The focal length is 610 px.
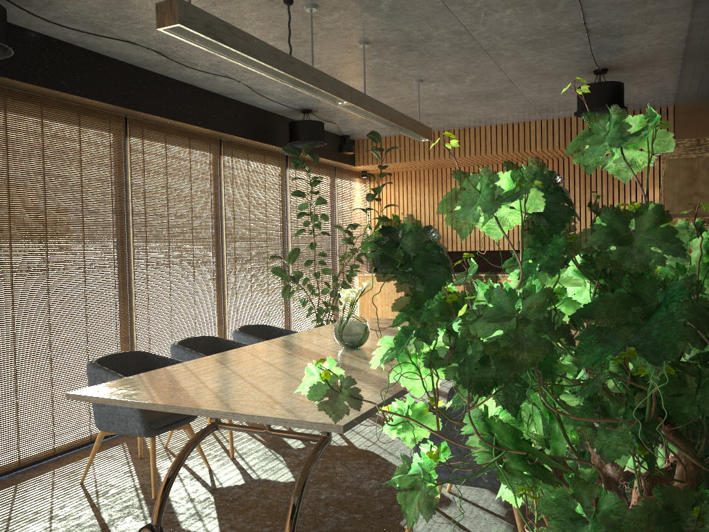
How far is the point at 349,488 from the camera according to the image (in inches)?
175

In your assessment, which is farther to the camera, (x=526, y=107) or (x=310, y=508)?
(x=526, y=107)

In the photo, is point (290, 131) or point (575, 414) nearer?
point (575, 414)

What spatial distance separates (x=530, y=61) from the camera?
5941mm

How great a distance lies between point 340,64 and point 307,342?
2.67 meters

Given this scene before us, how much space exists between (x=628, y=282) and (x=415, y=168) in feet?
32.7

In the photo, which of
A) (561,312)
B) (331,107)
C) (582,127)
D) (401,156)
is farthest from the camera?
(401,156)

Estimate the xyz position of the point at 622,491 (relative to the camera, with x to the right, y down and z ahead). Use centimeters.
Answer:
(64, 54, 148)

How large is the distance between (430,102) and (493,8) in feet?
9.74

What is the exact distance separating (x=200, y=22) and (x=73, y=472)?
366 cm

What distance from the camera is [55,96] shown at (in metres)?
5.17

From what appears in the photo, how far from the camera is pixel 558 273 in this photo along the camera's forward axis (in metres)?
1.04

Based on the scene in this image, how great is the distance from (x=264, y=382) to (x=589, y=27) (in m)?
3.84

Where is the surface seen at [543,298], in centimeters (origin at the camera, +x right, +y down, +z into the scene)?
(21, 4, 68)

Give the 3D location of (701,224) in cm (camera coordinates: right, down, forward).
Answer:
(114, -13, 201)

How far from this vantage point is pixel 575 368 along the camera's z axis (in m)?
0.91

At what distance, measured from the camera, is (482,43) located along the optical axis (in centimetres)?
538

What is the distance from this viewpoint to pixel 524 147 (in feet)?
29.2

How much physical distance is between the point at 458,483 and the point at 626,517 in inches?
117

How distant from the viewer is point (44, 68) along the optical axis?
4.90 metres

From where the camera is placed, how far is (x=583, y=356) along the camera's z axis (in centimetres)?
69

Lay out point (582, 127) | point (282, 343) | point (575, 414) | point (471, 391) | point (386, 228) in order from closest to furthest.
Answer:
point (471, 391)
point (575, 414)
point (386, 228)
point (282, 343)
point (582, 127)

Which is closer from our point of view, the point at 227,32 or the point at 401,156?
the point at 227,32
